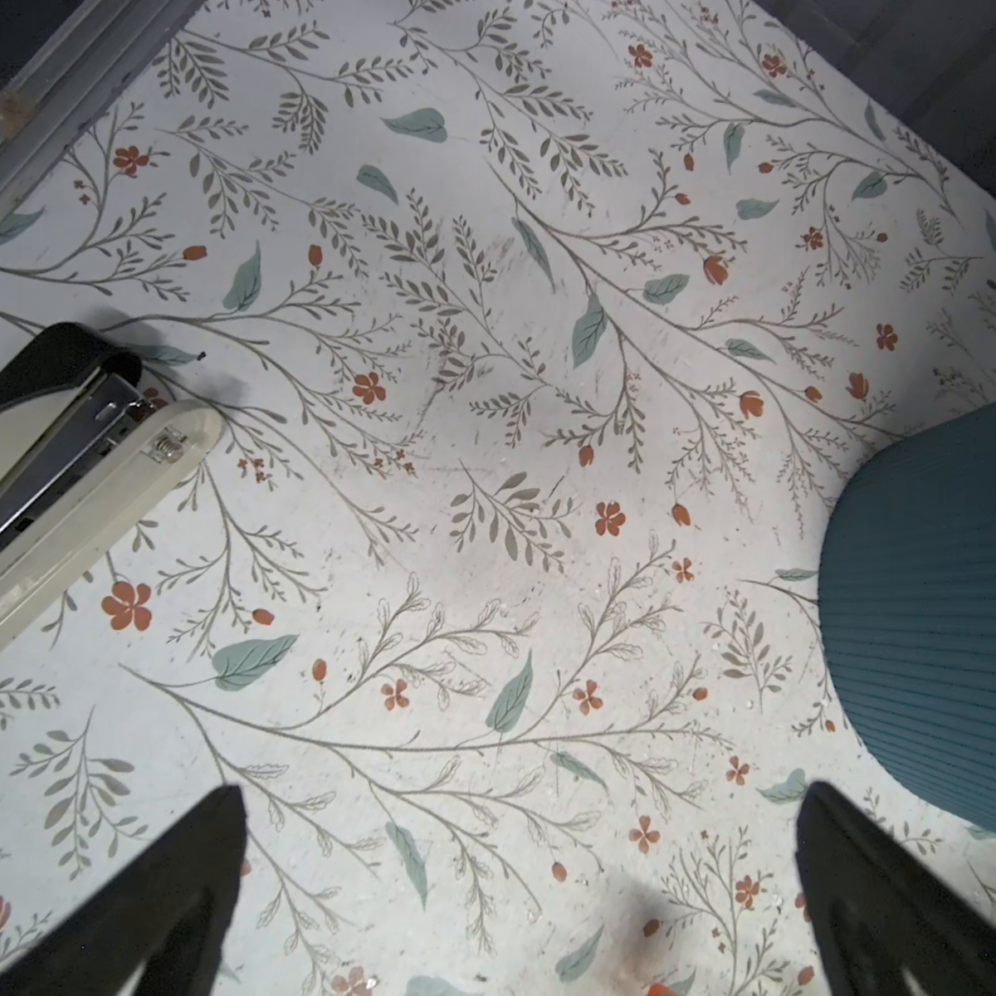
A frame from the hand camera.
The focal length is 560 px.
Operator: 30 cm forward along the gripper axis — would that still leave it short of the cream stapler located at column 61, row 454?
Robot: no
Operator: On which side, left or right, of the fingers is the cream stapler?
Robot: left
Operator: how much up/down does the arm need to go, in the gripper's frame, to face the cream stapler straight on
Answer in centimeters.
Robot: up: 1.1
